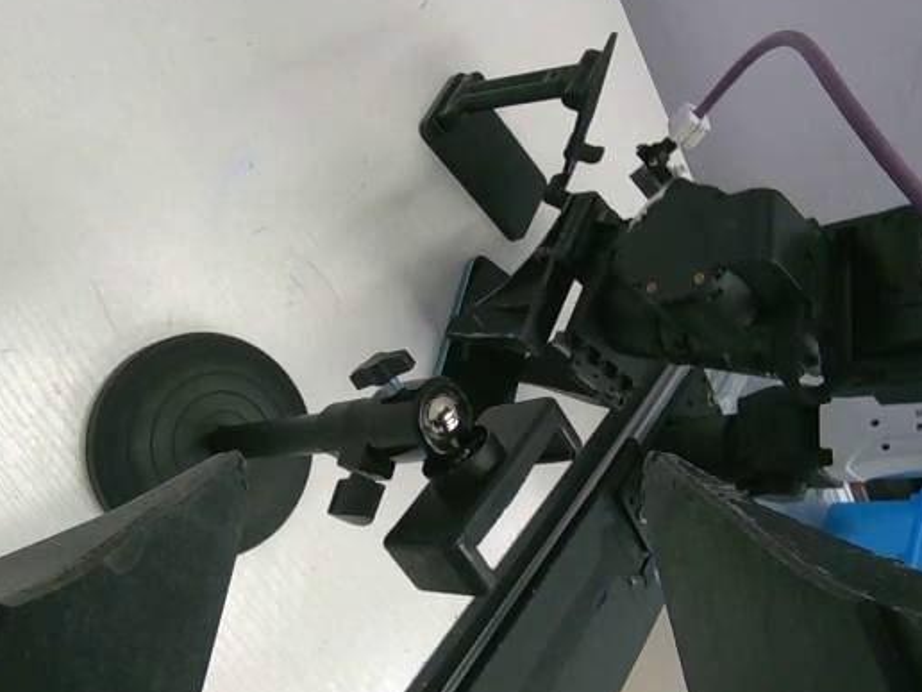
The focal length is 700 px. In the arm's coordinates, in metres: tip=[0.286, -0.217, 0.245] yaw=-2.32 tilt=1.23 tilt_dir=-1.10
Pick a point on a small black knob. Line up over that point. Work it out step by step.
Small black knob: at (381, 367)
Spot straight below the gripper: (88, 498)
Error right in the image ≈ 0.032 m
Error up in the image ≈ 0.037 m
Image right, in the arm's axes = (cos(yaw), sin(yaw)) = (cos(-2.32), sin(-2.32)) = (-0.681, -0.732)
Image up, in the arm's axes = (-sin(yaw), cos(yaw)) = (0.732, -0.681)
Move = error right × image right + error up × image up = 0.032 × (-0.681, -0.732) + 0.037 × (0.732, -0.681) = (0.005, -0.049) m
Target = tip + move = (0.286, -0.217) + (0.005, -0.049) = (0.291, -0.266) m
Length of the move = √(0.005² + (-0.049)²) = 0.049 m
Lined up before the move (within 0.02 m)? 0.049 ≥ 0.02, so no
